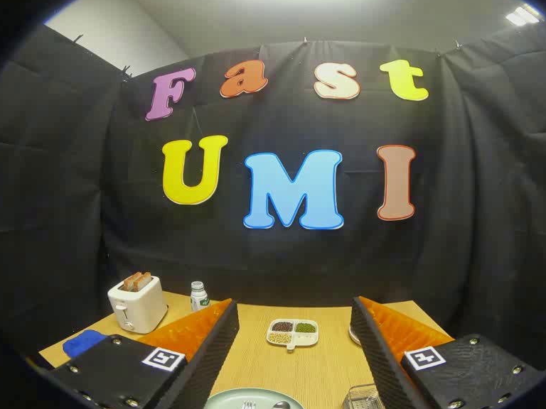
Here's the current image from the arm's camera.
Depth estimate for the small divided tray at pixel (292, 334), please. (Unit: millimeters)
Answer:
roughly 597mm
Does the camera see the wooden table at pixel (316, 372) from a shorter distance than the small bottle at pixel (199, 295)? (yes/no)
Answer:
yes
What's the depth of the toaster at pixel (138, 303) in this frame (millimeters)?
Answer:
roughly 542mm
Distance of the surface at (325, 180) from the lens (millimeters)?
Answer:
roughly 785mm
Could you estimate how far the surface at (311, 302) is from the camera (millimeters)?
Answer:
roughly 804mm
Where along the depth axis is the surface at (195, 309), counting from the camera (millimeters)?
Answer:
roughly 619mm
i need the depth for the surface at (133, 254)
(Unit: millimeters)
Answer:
roughly 971mm
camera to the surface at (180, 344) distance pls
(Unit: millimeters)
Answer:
roughly 84mm
